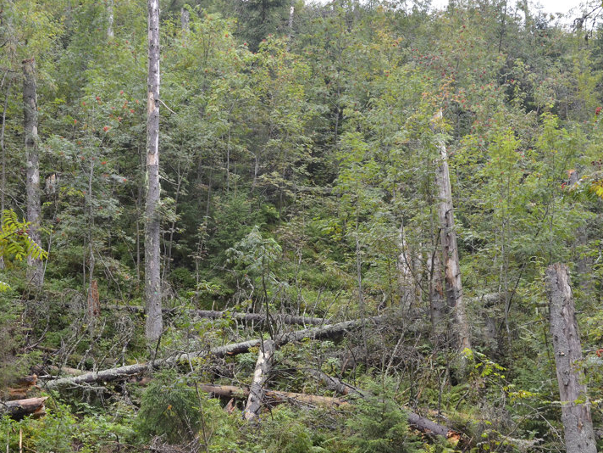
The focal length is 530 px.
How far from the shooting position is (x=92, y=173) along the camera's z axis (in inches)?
513

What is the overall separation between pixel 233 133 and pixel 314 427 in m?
12.1

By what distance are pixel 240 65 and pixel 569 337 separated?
14.3 m

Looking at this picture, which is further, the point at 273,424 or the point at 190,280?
the point at 190,280

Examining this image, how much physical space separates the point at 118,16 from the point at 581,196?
965 inches

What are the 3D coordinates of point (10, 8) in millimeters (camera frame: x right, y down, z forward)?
(-6619, -4956, 12502)

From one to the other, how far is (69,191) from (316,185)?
27.6 ft

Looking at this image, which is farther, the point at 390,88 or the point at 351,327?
the point at 390,88

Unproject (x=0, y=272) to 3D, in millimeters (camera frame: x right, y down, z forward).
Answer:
(-4778, 738, 8573)

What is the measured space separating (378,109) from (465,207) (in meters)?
3.60

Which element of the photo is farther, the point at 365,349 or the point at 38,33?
the point at 38,33

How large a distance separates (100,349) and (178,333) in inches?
106

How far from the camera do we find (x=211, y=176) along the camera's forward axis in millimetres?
16768

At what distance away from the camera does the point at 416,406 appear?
330 inches

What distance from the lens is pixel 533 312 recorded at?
11364 millimetres

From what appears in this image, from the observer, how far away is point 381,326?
10841 mm

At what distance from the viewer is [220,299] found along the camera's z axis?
1433 centimetres

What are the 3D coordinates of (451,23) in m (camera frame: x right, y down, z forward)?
(6.48, -8.72, 23.22)

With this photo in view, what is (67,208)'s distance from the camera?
44.9ft

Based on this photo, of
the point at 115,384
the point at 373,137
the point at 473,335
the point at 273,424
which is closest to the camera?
the point at 273,424

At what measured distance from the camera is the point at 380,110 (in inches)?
520

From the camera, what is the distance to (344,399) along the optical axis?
28.3 ft

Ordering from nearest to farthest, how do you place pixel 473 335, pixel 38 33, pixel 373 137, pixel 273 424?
1. pixel 273 424
2. pixel 473 335
3. pixel 38 33
4. pixel 373 137
